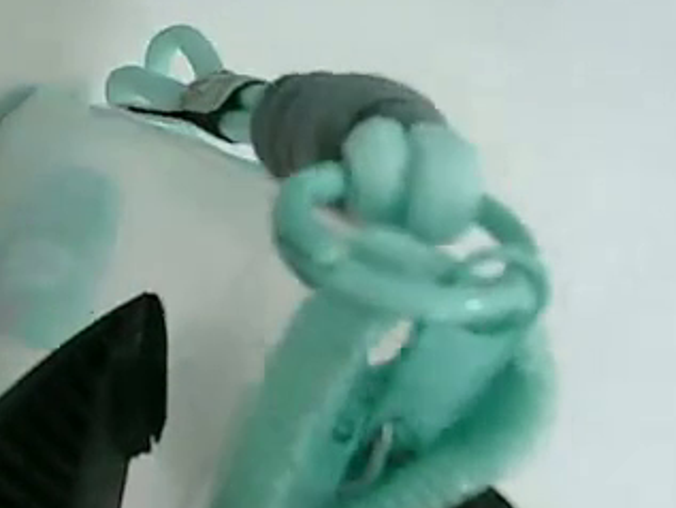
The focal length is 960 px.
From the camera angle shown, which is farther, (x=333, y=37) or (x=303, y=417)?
(x=333, y=37)

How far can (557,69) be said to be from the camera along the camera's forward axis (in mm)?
243

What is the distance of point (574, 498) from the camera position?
0.885ft

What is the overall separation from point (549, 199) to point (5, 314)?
136 mm

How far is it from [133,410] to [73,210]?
97 mm

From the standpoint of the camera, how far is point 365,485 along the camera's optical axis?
0.10m

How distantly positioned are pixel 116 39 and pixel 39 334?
0.230 feet

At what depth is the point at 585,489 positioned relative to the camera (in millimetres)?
270

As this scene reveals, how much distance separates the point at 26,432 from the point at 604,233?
0.18 m

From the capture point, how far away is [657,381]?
0.878 feet

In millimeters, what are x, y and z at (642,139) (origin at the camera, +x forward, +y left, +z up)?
(252, -77, 29)

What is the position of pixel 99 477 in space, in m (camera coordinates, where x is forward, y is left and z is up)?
(0.109, 0.027, -0.025)

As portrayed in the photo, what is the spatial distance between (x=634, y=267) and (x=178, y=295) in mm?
121

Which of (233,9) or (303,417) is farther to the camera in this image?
(233,9)

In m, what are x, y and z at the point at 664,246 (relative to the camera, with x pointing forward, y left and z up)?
(0.260, -0.085, 0.002)

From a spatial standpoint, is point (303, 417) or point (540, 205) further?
point (540, 205)

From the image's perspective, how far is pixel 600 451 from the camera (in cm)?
26.8

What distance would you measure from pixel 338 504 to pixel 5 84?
0.511ft

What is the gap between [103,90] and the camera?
0.725ft

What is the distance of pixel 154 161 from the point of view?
21.4 cm

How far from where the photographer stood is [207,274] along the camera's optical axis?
0.22m
